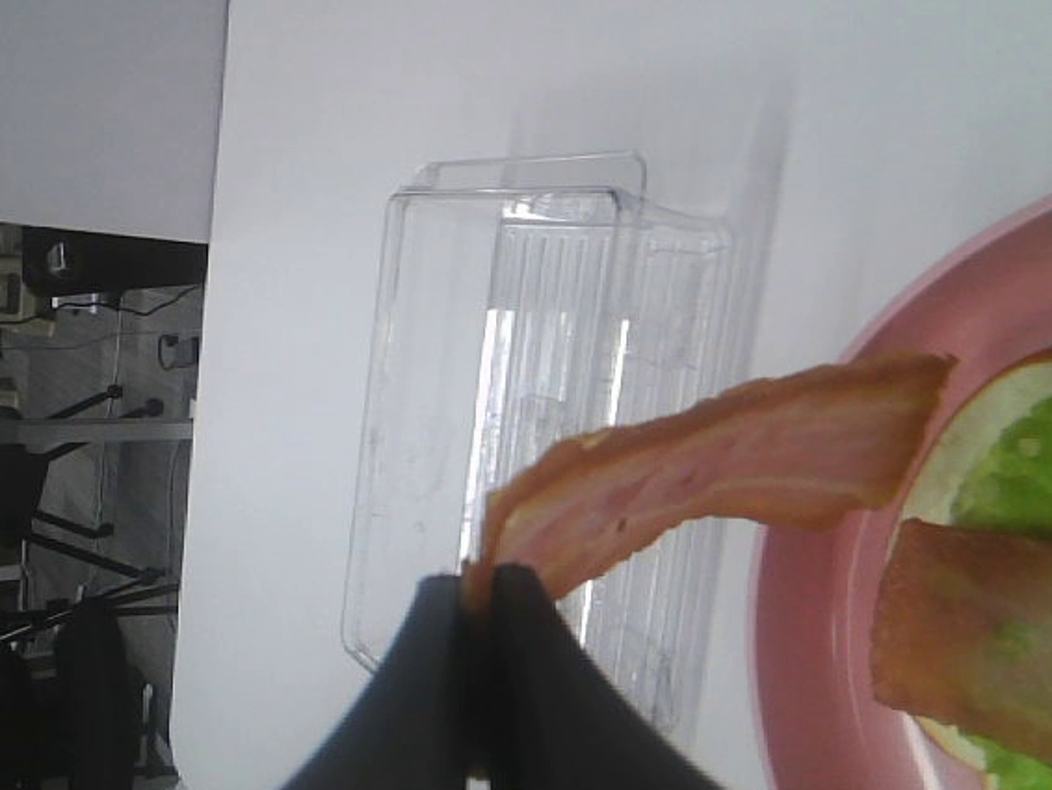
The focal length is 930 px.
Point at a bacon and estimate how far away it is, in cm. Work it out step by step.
Pixel: (963, 644)
Edges: (959, 728), (988, 529)
Size in the image = sqrt((988 - 959)^2 + (728 - 529)^2) = 201 px
Real size: about 4.1 cm
Distance from the camera = focal length * real size / size in the image = 930 * 4.1 / 201 = 19.0 cm
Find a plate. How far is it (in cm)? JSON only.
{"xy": [867, 789], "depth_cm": 22.9}
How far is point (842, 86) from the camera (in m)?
0.26
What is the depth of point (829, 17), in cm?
26.3
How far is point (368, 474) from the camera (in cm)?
37.6
